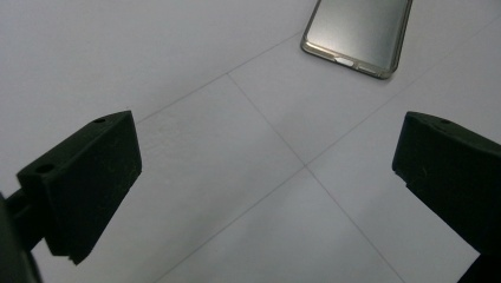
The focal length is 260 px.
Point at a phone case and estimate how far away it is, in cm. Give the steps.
Pixel: (356, 30)
Endpoints: (310, 20), (402, 40)
Size in the image = sqrt((402 - 310)**2 + (40 - 20)**2) = 94 px
True size ~ 8.2 cm
Depth = focal length * true size / size in the image = 260 * 8.2 / 94 = 22.7 cm
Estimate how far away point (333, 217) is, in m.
0.163
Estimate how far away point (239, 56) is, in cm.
20.7
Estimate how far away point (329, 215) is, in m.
0.164
